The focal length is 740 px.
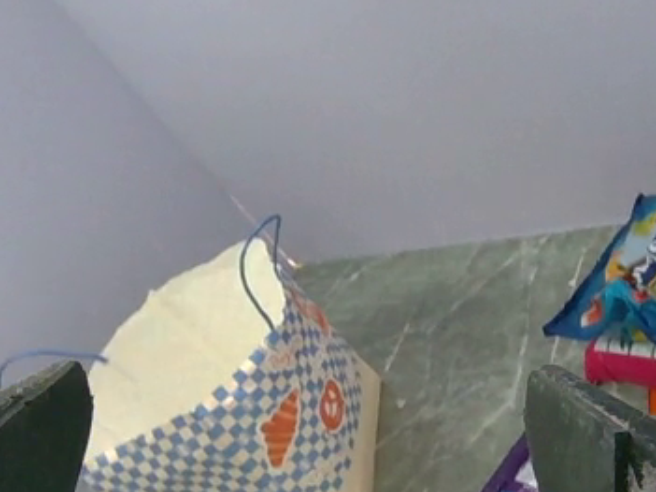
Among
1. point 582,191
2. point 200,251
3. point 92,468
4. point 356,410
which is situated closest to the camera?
point 92,468

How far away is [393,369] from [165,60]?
520 millimetres

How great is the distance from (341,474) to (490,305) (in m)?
0.320

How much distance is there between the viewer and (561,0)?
72.4cm

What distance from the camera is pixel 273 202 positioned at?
1170 mm

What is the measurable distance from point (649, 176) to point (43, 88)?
30.27 inches

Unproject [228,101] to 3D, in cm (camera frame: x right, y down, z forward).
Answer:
(-13.7, -19.8, 103.4)

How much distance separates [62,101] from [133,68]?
117 mm

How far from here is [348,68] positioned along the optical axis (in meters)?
0.901

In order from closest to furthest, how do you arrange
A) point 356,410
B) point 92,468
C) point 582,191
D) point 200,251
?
point 92,468 < point 356,410 < point 582,191 < point 200,251

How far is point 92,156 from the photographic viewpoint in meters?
1.027

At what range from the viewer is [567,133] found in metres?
0.836

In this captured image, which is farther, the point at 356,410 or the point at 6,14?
the point at 6,14

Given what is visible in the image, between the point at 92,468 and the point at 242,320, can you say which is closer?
the point at 92,468

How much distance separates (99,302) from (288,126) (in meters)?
0.353

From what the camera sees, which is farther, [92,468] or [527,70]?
[527,70]

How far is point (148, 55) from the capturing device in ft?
3.381

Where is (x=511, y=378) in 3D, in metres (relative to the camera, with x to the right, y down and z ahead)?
(0.207, 0.150, 0.820)

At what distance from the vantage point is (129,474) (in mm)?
661

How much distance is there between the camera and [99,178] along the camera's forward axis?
103.3cm

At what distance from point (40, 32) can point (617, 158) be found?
0.752m

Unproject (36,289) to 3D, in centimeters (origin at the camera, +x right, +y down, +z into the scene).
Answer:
(-37.4, 5.6, 94.3)

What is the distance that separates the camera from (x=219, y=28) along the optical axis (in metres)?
0.940
